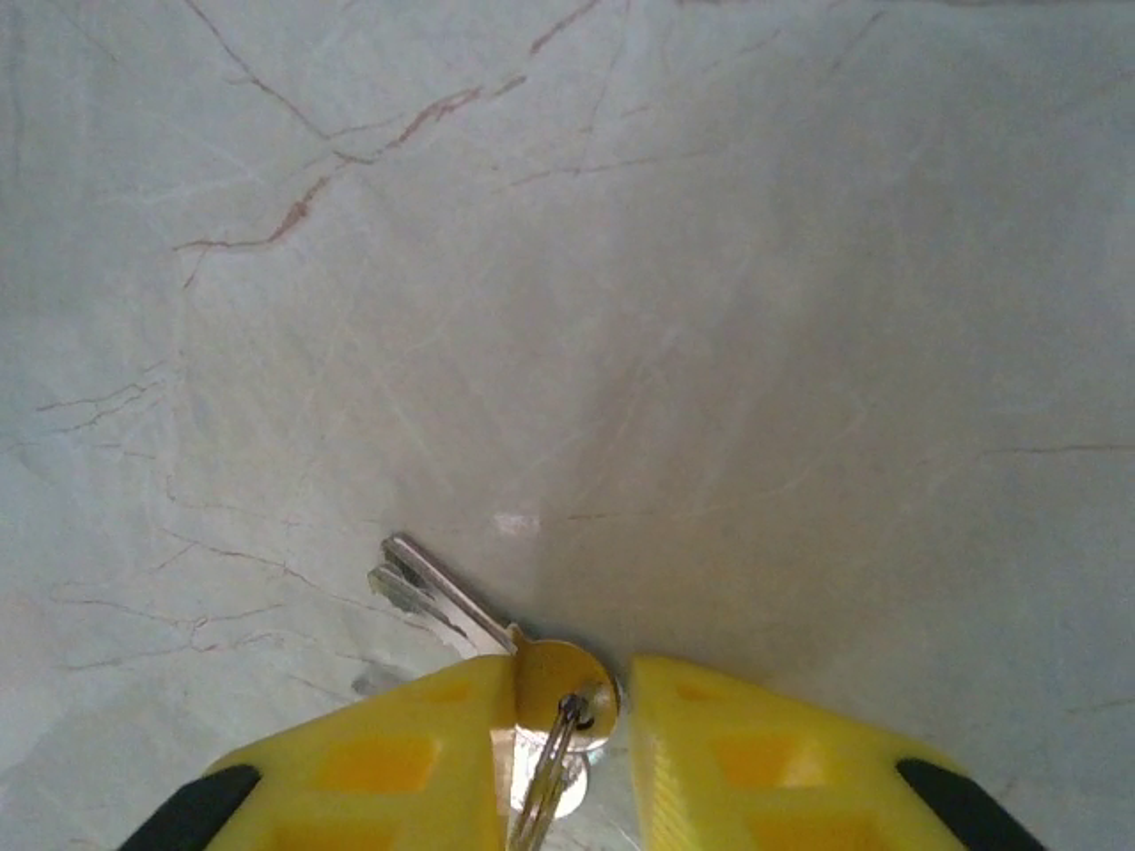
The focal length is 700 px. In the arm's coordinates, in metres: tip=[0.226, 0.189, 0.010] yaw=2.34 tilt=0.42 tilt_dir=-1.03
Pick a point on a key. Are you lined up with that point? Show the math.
Key: pixel (451, 600)
Where the gripper would land: (570, 690)
Offset right in the picture ≈ -0.019 m
Offset up in the picture ≈ 0.007 m
Picture right, in the arm's axes = (cos(yaw), sin(yaw)) = (cos(2.34), sin(2.34)) = (-0.696, 0.718)
Picture up, in the arm's axes = (-sin(yaw), cos(yaw)) = (-0.718, -0.696)
Move = offset right * picture right + offset up * picture up = -0.019 * (-0.696, 0.718) + 0.007 * (-0.718, -0.696) = (0.008, -0.019) m
Target = tip + move = (0.226, 0.189) + (0.008, -0.019) = (0.234, 0.170) m
Length of the move = sqrt(0.008^2 + (-0.019)^2) = 0.021 m
Lined up (within 0.02 m)? 0.021 >= 0.02, so no
